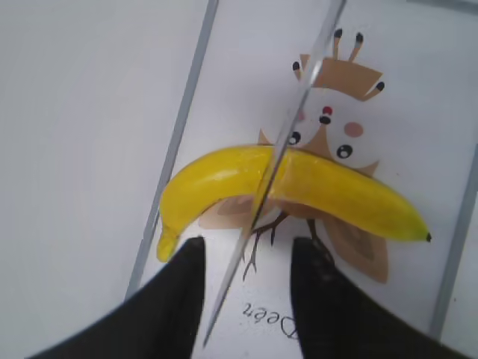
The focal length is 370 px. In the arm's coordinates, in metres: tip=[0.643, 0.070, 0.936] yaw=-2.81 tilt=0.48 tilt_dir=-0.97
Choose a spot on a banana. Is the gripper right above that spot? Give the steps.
Banana: at (328, 183)
Going straight down, the gripper lands at: (272, 233)
Gap right in the image ~ 0.039 m
Gap up in the image ~ 0.035 m
Image right, in the arm's axes = (cos(yaw), sin(yaw)) = (cos(-2.81), sin(-2.81)) = (-0.946, -0.326)
Image up, in the arm's axes = (-sin(yaw), cos(yaw)) = (0.326, -0.946)
Move = gap right * image right + gap up * image up = 0.039 * (-0.946, -0.326) + 0.035 * (0.326, -0.946) = (-0.025, -0.046) m
Goal = tip + move = (0.643, 0.070) + (-0.025, -0.046) = (0.618, 0.024) m
Distance to move = sqrt((-0.025)**2 + (-0.046)**2) = 0.052 m
Lined up (within 0.02 m)? 0.052 >= 0.02, so no
